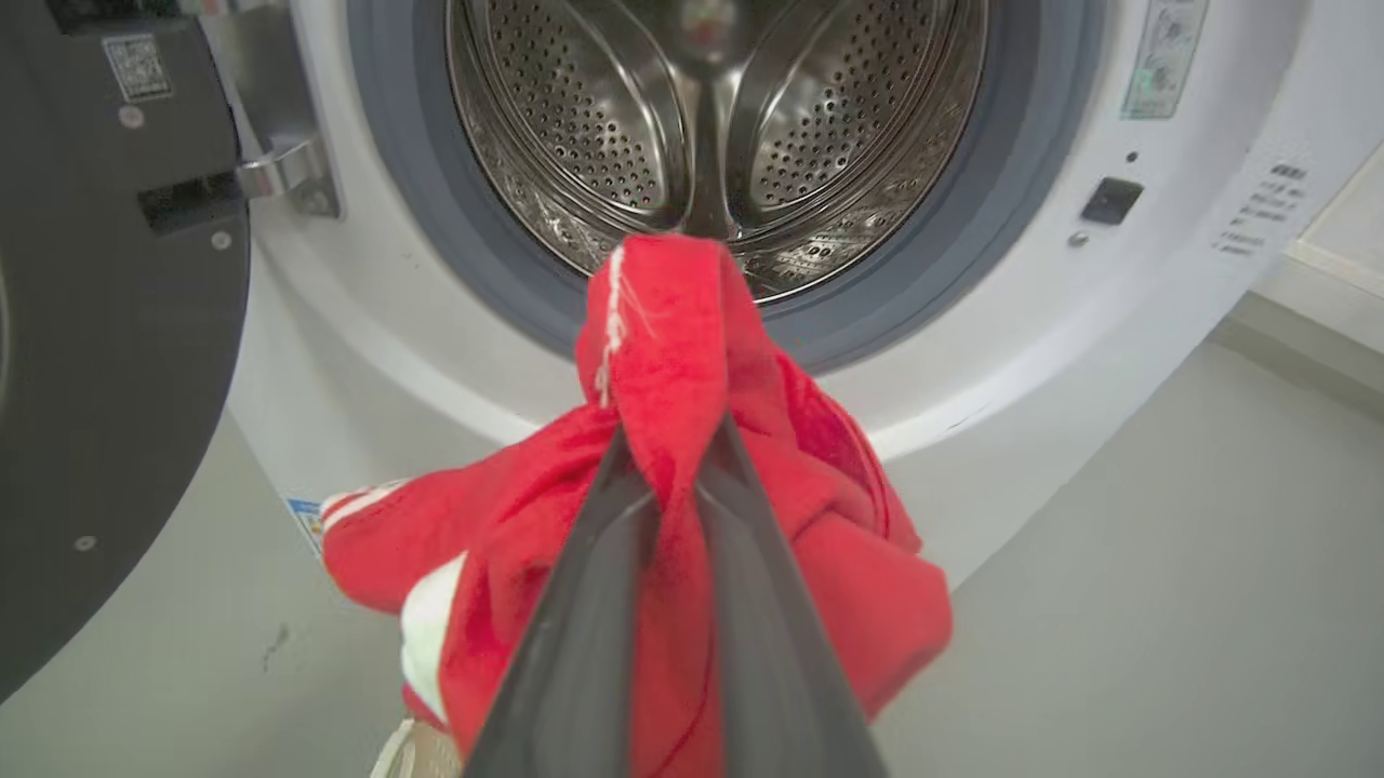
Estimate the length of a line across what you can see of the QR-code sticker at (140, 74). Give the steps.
True size ≈ 2.2 cm
Endpoints: (126, 36), (150, 99)
Size in pixels = √((150 - 126)² + (99 - 36)²) = 67 px
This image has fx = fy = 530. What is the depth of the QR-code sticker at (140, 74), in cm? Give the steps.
Distance from the camera = focal length × true size / size in pixels = 530 × 2.2 / 67 = 17.4 cm
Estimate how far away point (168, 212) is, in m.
0.212
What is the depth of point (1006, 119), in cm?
26.0
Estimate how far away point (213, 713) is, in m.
0.434
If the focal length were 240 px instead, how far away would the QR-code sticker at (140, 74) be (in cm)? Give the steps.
Distance from the camera = focal length × true size / size in pixels = 240 × 2.2 / 67 = 7.9 cm
